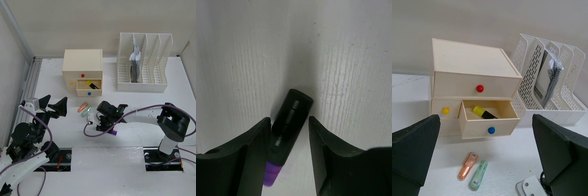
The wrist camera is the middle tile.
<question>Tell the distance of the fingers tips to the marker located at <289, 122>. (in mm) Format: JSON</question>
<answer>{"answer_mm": 13}</answer>
